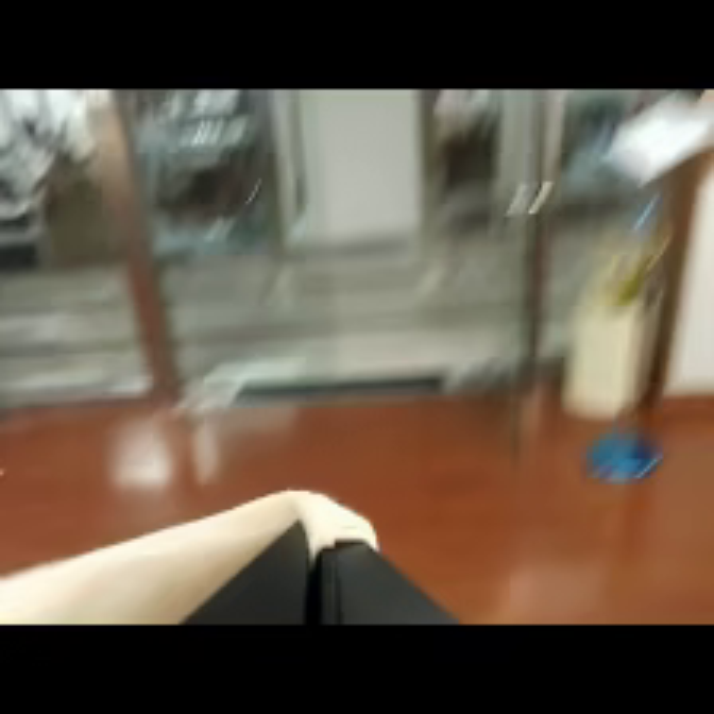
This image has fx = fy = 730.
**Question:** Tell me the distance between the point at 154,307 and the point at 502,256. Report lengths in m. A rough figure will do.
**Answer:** 0.6

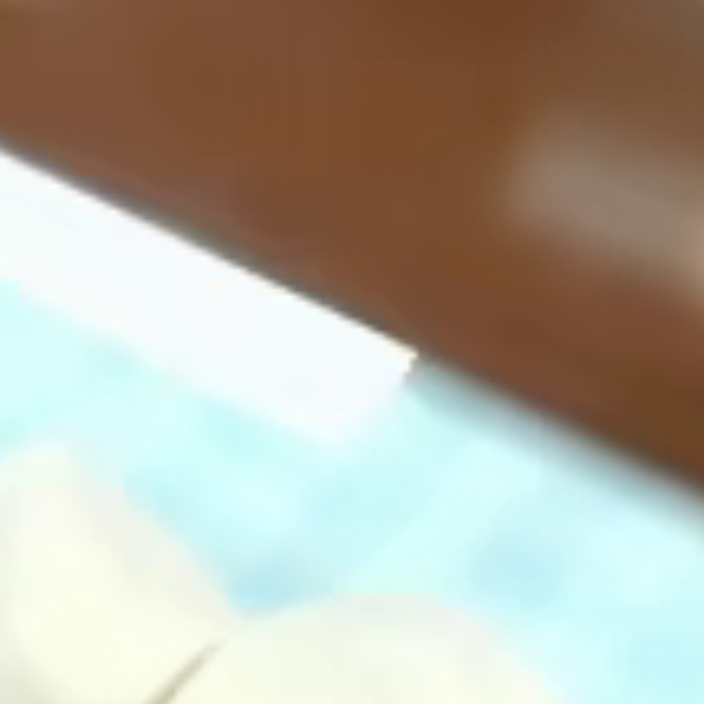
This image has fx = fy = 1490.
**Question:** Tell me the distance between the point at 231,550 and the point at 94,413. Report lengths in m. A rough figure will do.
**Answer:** 0.1

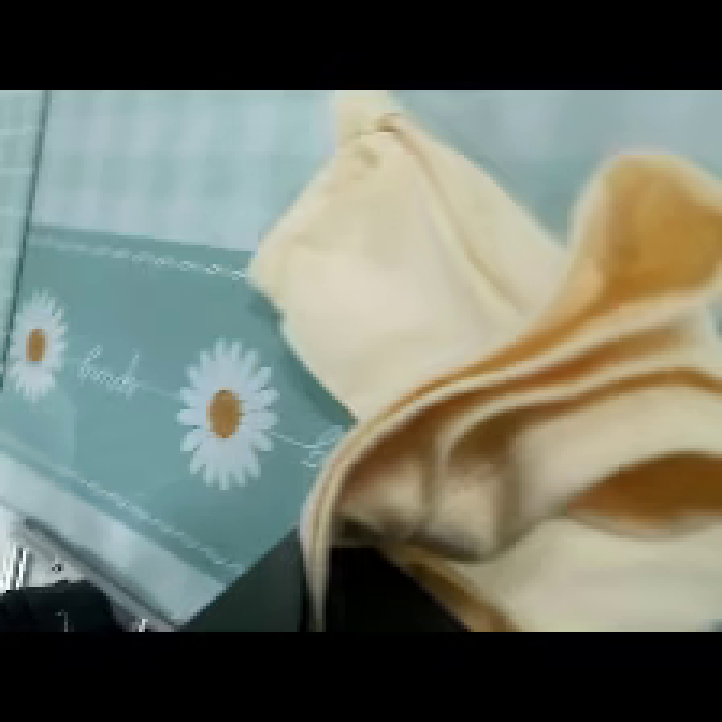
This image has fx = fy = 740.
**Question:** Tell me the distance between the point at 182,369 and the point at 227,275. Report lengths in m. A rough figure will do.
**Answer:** 0.1

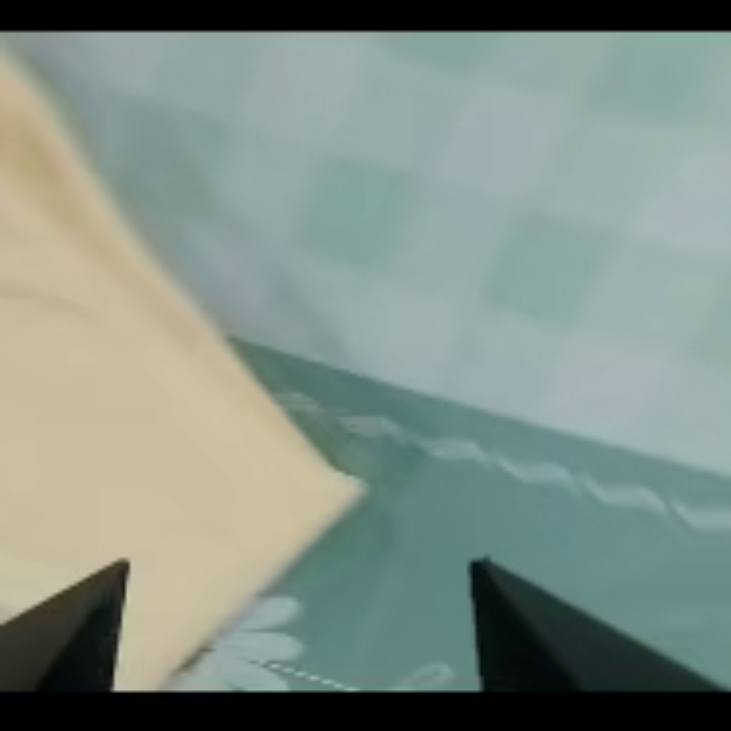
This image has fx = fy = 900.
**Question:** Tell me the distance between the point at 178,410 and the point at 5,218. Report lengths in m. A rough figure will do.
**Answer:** 0.1

